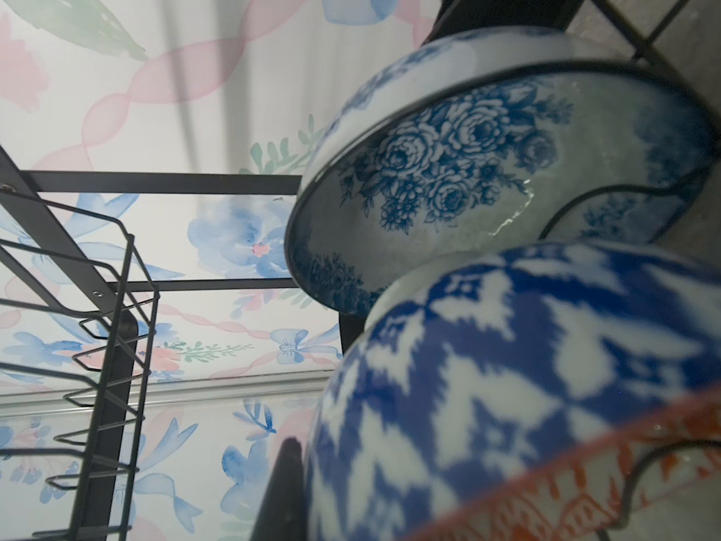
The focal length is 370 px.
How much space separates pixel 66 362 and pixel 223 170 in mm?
479

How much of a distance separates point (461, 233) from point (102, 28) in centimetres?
24.6

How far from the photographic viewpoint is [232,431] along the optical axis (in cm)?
67.8

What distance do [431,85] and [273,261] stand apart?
0.371 metres

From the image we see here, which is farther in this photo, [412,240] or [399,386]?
[412,240]

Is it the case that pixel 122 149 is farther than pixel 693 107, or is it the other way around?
pixel 122 149

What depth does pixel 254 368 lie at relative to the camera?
683mm

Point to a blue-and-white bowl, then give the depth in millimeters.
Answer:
(470, 165), 158 millimeters

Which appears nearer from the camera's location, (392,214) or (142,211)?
(392,214)

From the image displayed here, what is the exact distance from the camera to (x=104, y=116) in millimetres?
252

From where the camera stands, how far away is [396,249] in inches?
7.03

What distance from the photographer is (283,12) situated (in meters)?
0.223

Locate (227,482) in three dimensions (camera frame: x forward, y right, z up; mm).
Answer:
(634, -236, -345)

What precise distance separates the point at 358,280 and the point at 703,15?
0.440 feet

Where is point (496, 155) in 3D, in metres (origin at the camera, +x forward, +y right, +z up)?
(0.152, 0.053, 0.043)

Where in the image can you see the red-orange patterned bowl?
[555, 376]

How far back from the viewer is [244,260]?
0.418 m

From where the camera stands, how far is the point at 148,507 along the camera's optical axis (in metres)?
0.588

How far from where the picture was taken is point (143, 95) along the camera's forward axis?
0.246 metres
